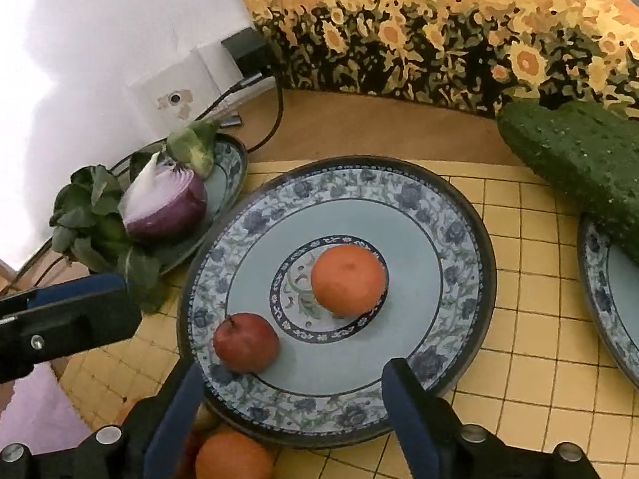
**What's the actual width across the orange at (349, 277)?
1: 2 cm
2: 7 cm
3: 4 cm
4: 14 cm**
3

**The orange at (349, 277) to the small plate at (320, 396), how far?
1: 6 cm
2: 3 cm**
1

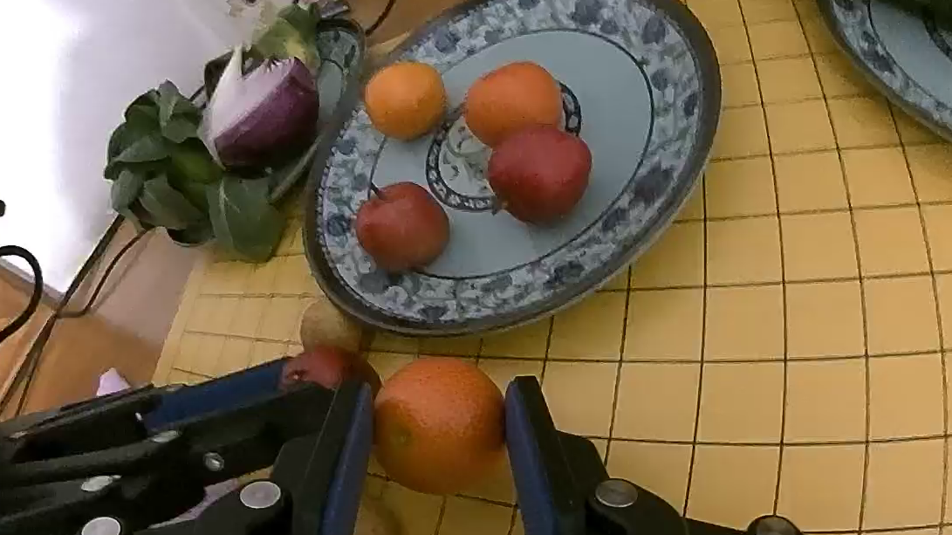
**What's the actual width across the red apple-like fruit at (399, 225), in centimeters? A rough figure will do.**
3 cm

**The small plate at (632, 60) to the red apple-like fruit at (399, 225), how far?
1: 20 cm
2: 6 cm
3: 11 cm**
3

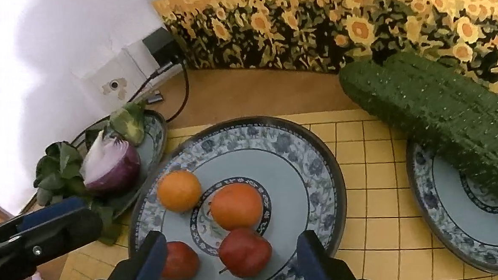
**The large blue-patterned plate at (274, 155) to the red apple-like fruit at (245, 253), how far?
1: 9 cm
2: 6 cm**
1

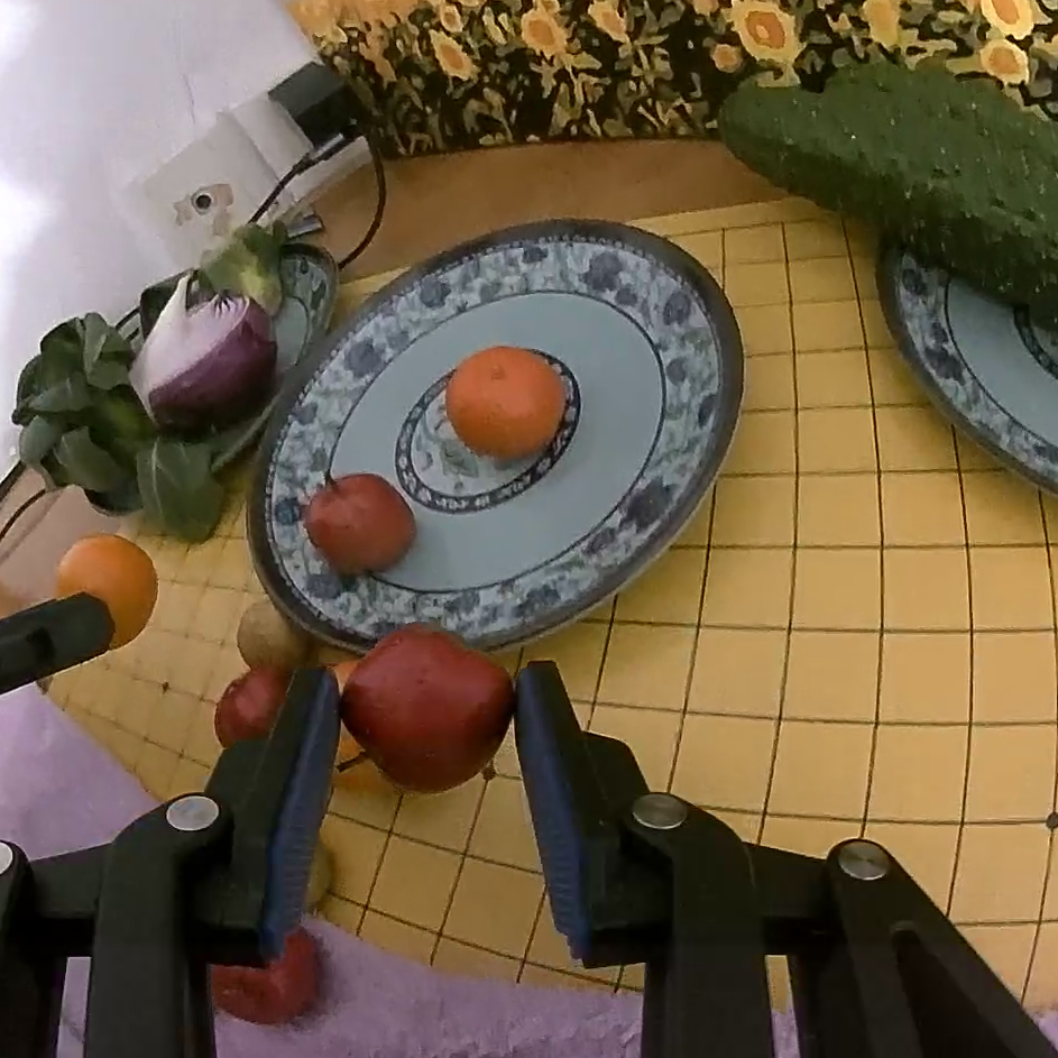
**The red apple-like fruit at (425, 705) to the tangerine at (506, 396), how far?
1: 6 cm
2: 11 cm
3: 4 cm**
2

